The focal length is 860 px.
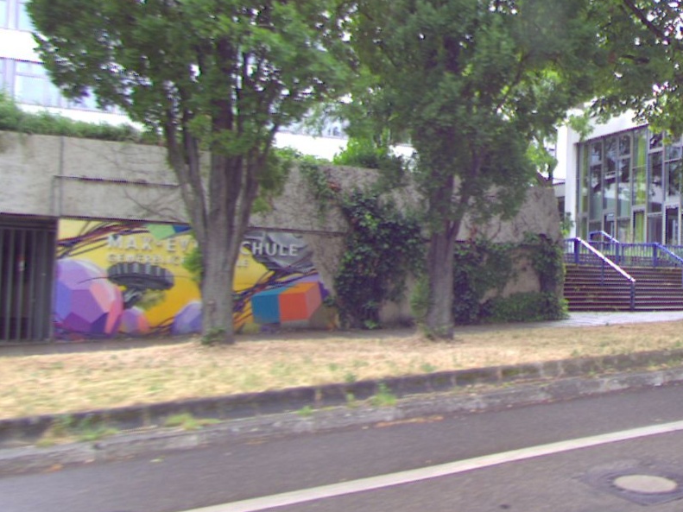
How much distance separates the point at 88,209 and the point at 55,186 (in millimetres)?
702

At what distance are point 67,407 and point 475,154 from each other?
6980 mm

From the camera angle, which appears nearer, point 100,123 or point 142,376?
point 142,376

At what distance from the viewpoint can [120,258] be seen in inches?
722

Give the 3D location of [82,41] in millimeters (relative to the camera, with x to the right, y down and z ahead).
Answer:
(-3269, -2694, 12042)

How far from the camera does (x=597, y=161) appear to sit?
157ft

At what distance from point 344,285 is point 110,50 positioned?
901cm

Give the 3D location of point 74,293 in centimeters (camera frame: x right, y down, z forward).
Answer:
(-504, 72, 1804)

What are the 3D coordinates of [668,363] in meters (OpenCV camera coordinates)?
(4.25, 1.36, 10.62)

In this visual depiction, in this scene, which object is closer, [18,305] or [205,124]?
[205,124]

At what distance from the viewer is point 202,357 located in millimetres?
11662

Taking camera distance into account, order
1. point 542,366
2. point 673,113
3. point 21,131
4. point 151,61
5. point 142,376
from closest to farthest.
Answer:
point 142,376, point 542,366, point 151,61, point 21,131, point 673,113

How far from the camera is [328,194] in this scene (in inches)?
785

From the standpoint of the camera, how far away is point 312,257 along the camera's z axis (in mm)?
19694

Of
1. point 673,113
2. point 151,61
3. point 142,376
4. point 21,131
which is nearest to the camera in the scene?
point 142,376

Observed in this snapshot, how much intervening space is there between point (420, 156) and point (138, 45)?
424cm

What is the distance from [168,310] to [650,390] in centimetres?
1155

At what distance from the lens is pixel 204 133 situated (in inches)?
462

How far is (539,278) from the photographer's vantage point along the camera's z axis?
2171 centimetres

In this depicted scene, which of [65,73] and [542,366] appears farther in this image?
[65,73]

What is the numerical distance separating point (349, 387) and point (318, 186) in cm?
1155

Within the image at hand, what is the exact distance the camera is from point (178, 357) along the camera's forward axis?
11.7 meters

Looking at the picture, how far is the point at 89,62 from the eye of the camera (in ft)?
43.6
